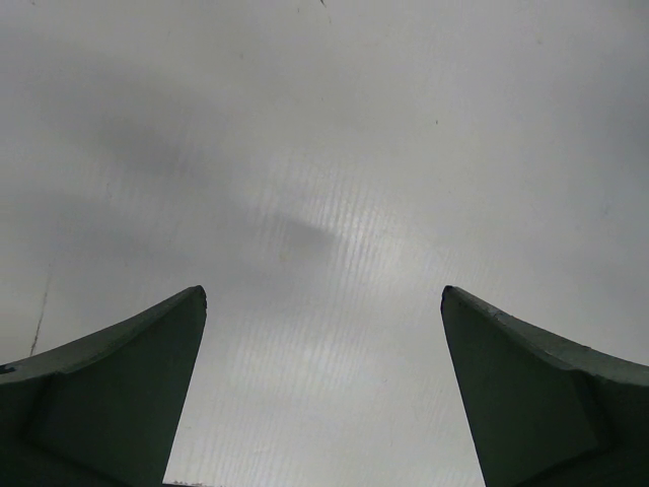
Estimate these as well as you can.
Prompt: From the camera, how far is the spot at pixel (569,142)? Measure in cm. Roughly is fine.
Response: 25 centimeters

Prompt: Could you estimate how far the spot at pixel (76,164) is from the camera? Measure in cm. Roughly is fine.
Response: 18 centimeters

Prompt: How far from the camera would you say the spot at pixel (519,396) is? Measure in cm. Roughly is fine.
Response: 9 centimeters

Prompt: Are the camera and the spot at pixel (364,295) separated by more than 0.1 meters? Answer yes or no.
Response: yes

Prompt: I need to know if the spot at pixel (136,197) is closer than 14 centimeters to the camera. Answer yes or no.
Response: no

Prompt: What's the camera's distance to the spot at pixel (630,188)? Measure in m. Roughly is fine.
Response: 0.27 meters

